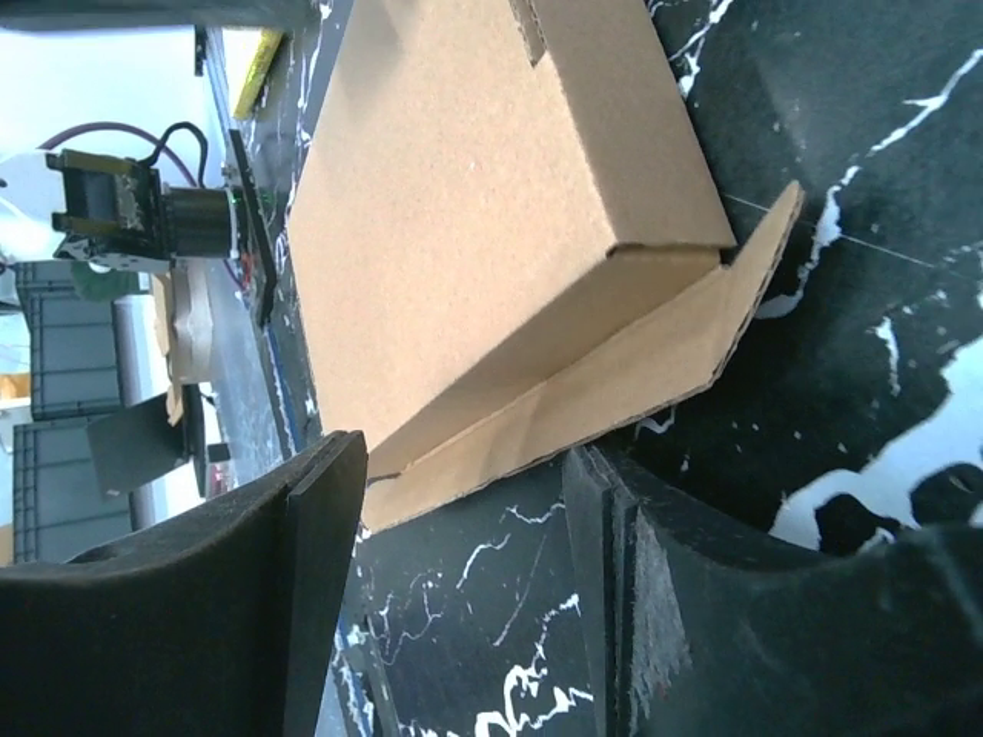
Check whether the thin brown corrugated-cardboard paper box seen at (510, 231) sits less than 4 cm away from the jaw tips.
No

